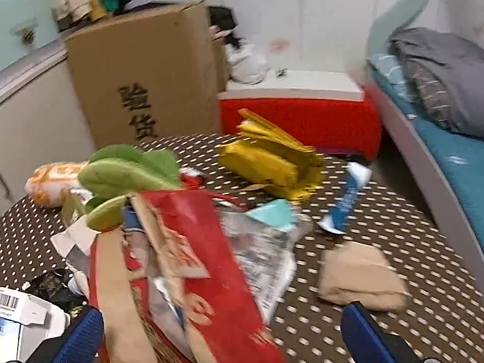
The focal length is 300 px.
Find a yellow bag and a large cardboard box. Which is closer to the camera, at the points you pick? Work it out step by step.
Yellow bag: at (272, 159), depth ≈ 24.8 cm
Large cardboard box: at (144, 77), depth ≈ 85.3 cm
Comparison: 24.8 < 85.3
Closer: yellow bag
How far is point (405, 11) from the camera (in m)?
1.01
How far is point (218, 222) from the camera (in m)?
0.17
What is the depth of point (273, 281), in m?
0.18
